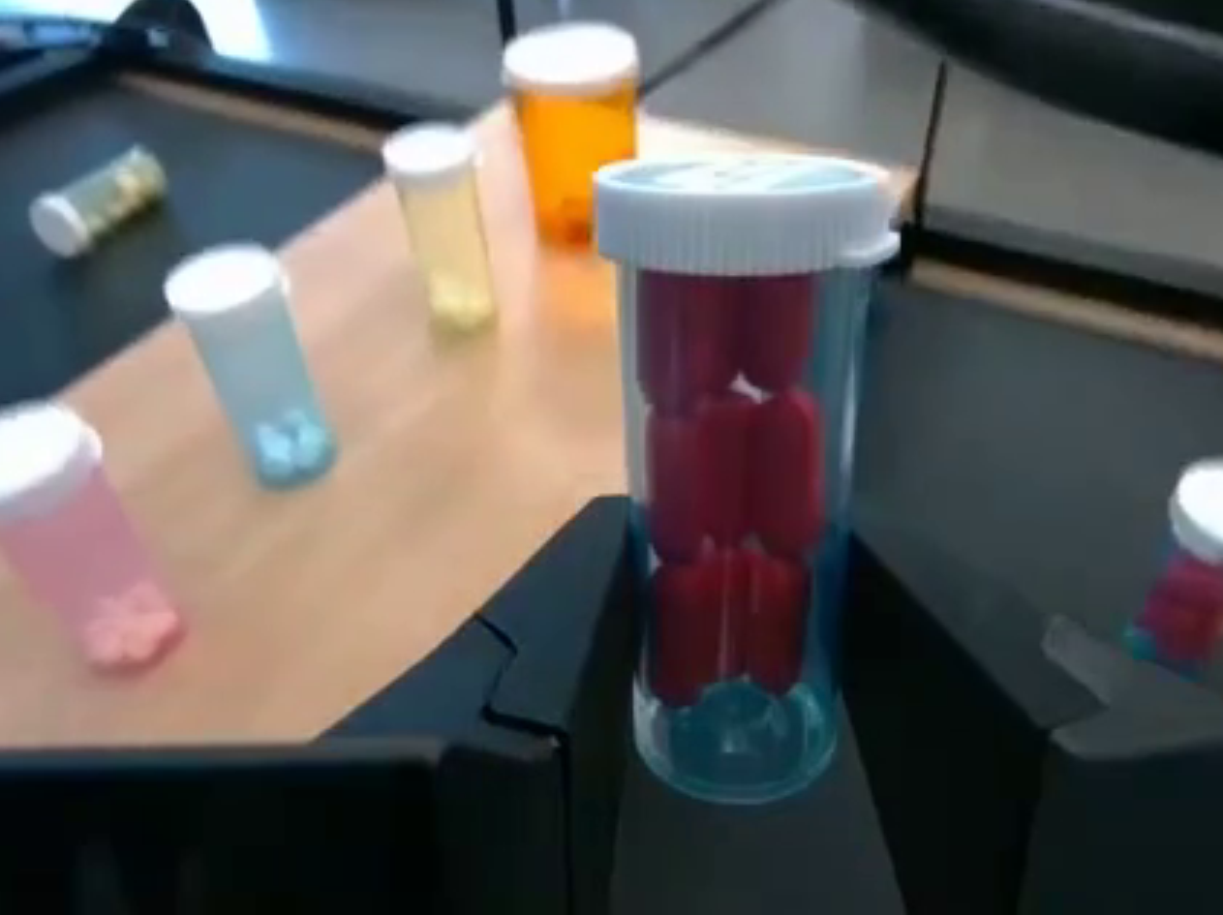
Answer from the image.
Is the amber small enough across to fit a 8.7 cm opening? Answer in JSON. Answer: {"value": true}
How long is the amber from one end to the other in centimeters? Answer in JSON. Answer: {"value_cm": 7.7}
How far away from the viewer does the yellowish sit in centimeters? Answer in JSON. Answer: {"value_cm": 28.2}
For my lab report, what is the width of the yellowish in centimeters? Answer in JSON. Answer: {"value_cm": 2.4}
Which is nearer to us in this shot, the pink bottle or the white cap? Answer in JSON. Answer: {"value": "white cap"}
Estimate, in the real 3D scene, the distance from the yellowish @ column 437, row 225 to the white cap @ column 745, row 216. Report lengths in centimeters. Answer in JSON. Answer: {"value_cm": 22.1}
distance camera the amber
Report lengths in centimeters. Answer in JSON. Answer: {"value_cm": 31.2}
